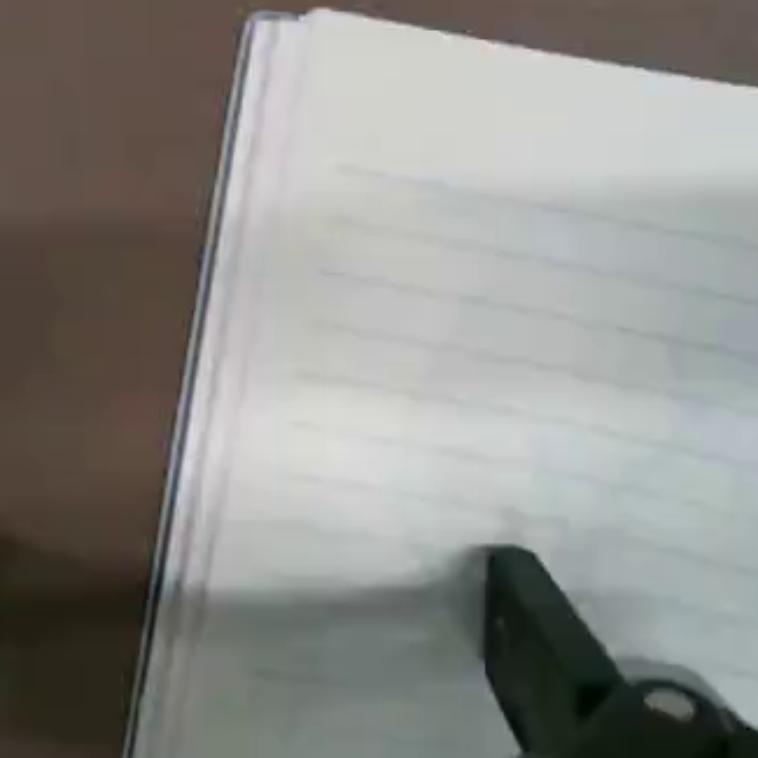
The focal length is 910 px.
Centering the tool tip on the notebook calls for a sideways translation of 67 millimetres right.
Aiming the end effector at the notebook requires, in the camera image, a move up.
